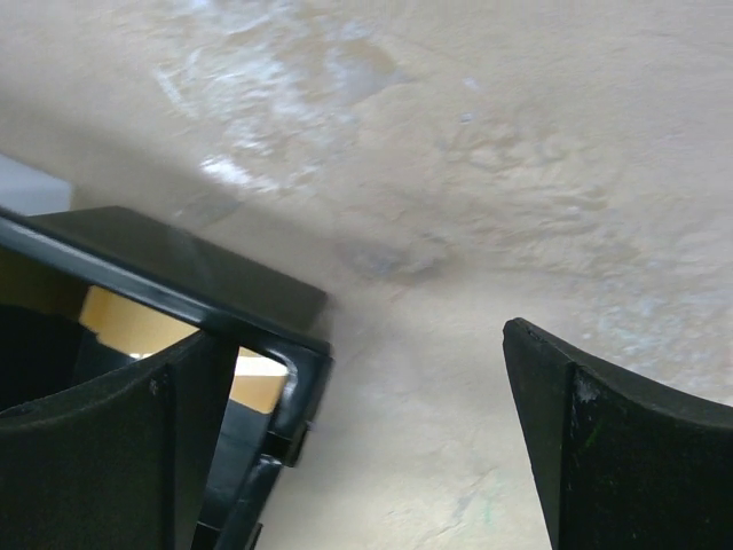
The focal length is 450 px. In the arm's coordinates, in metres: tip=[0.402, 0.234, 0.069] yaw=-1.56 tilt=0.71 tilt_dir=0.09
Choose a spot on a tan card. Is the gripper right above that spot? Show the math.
Tan card: at (116, 322)
Spot straight below the gripper: (379, 294)
Gap right in the image ≈ -0.120 m
Gap up in the image ≈ -0.013 m
Image right, in the arm's axes = (cos(yaw), sin(yaw)) = (cos(-1.56), sin(-1.56)) = (0.011, -1.000)
Image up, in the arm's axes = (-sin(yaw), cos(yaw)) = (1.000, 0.011)
Move = gap right * image right + gap up * image up = -0.120 * (0.011, -1.000) + (-0.013) * (1.000, 0.011) = (-0.014, 0.120) m
Target = tip + move = (0.402, 0.234) + (-0.014, 0.120) = (0.388, 0.354) m
Distance to move = sqrt((-0.014)^2 + 0.120^2) = 0.121 m
Lined up (within 0.02 m)? 0.121 >= 0.02, so no
